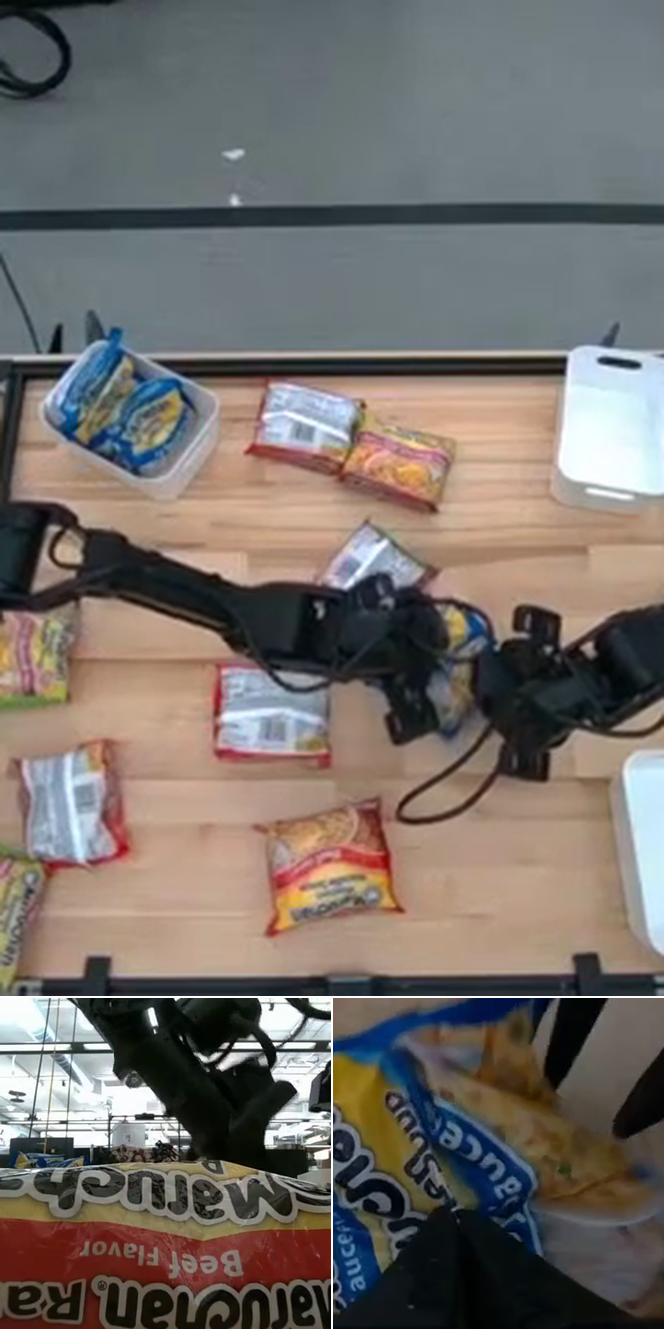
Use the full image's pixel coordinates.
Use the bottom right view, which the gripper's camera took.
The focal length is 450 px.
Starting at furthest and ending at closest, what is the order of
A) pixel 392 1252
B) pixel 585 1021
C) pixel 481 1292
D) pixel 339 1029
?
pixel 339 1029 → pixel 585 1021 → pixel 392 1252 → pixel 481 1292

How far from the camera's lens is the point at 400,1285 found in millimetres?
65

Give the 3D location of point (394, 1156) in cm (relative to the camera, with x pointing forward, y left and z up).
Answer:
(11.1, 2.6, 0.2)

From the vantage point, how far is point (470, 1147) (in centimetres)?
11.2

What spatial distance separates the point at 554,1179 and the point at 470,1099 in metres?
0.029

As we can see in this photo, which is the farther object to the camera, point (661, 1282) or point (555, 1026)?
point (555, 1026)

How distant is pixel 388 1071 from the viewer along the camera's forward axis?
0.372 feet

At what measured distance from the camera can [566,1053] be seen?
14.2 cm

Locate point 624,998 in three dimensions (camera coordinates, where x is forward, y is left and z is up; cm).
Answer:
(20.1, -5.3, 7.1)

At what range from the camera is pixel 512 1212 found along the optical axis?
0.112 meters

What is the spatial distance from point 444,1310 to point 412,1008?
5.64 inches

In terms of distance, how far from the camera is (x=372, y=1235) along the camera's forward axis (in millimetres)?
112

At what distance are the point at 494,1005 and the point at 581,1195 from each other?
0.195 ft

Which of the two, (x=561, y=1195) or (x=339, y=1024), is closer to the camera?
(x=561, y=1195)

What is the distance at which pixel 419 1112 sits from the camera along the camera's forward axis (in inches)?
4.42

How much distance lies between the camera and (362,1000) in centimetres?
17.1

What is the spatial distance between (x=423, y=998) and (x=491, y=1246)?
12.8 cm
